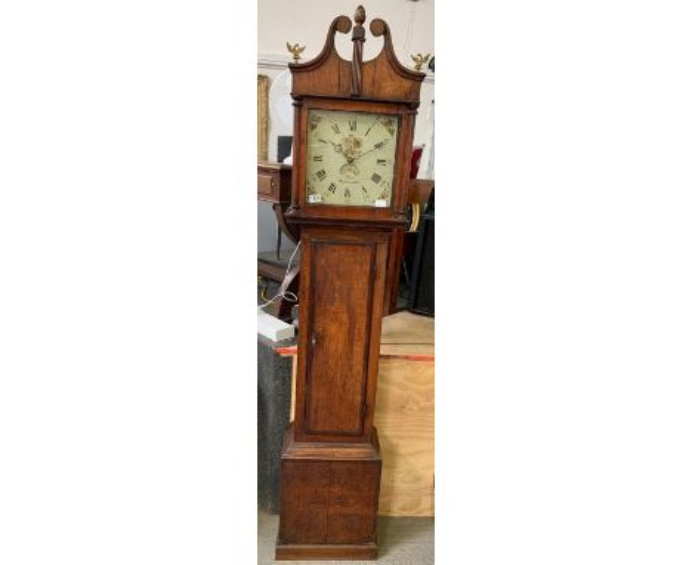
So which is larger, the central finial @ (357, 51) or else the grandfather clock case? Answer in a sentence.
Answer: That would be the grandfather clock case.
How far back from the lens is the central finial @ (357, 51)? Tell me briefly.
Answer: Roughly 2.74 metres.
